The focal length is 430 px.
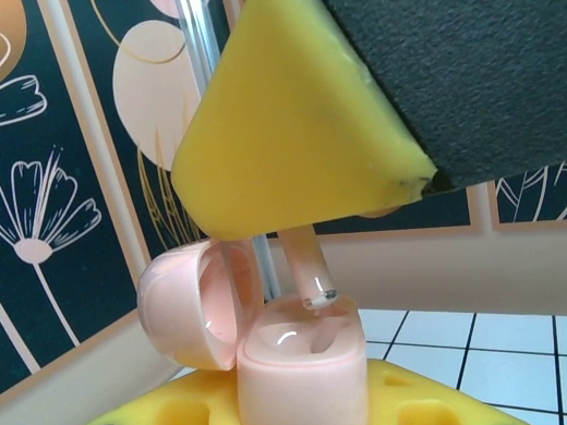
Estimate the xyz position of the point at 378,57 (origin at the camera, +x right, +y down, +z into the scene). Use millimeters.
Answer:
(11, -18, 49)

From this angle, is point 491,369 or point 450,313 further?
point 450,313

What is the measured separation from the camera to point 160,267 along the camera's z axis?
3.08 inches

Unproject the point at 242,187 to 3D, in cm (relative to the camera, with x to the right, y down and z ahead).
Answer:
(-0.6, -0.4, 6.4)

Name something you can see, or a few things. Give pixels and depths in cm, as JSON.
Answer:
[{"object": "open pink case", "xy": [300, 378], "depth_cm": 6.5}, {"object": "pink earbud", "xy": [311, 274], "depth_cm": 7.6}]

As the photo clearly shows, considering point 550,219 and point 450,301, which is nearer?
point 550,219

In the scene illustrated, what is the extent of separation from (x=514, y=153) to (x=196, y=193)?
45 millimetres

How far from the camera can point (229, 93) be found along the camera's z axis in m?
0.059

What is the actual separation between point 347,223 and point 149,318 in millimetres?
703

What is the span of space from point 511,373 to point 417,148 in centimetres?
52.5

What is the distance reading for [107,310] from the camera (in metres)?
0.600

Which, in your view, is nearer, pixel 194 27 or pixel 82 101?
pixel 82 101

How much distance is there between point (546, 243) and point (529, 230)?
0.030 m

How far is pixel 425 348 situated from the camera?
1.843 ft

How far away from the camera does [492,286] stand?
66.3 centimetres

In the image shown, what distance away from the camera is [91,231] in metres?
0.592

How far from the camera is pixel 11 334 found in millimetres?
496

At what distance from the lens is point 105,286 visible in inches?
23.64
